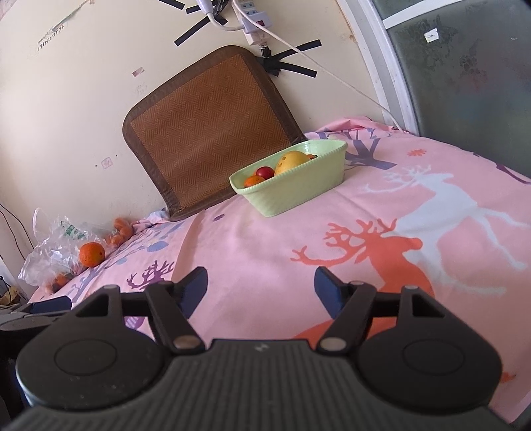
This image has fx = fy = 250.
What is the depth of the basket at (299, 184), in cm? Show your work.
True size ≈ 15.3 cm
Edge pixels: (245, 198), (345, 151)
Size in pixels = sqrt((345 - 245)^2 + (198 - 151)^2) = 110 px
Depth = focal length * true size / size in pixels = 250 * 15.3 / 110 = 34.8 cm
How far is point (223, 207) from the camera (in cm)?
48.4
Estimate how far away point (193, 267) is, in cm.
30.8
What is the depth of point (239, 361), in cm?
5.0
